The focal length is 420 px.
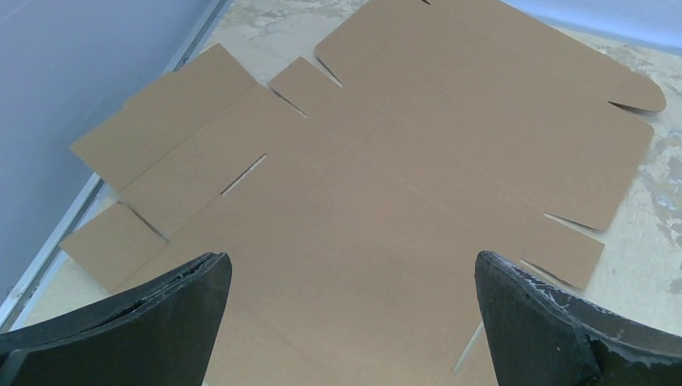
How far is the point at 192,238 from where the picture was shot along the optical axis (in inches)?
14.85

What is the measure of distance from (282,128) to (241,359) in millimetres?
225

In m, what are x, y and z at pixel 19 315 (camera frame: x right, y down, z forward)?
(-0.263, 0.100, 0.357)

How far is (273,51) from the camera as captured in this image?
1.607ft

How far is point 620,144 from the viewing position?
43.3cm

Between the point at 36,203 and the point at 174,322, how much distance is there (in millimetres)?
369

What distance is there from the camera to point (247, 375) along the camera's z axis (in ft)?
1.062

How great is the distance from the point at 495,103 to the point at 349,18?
21.1 centimetres

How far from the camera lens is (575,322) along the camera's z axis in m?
0.080

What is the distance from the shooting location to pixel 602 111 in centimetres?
45.6

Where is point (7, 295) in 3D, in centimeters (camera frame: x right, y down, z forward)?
(-28.8, 8.9, 37.8)

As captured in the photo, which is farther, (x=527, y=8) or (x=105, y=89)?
(x=527, y=8)

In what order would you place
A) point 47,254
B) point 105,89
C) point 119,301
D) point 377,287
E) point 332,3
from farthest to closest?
point 332,3 → point 105,89 → point 47,254 → point 377,287 → point 119,301

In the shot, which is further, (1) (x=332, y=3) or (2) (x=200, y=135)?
(1) (x=332, y=3)

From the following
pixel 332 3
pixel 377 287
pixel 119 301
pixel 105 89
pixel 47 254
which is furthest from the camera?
pixel 332 3

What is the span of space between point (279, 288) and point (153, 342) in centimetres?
26.1

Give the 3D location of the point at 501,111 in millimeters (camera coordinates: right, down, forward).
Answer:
(181, -92, 454)

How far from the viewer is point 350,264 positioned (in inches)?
14.42

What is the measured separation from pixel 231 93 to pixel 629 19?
1.711 feet

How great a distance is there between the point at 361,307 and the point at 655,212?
315 millimetres

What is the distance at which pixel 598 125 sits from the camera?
44.6 centimetres

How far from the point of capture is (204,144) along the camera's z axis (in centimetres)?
42.3

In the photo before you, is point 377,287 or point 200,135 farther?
point 200,135
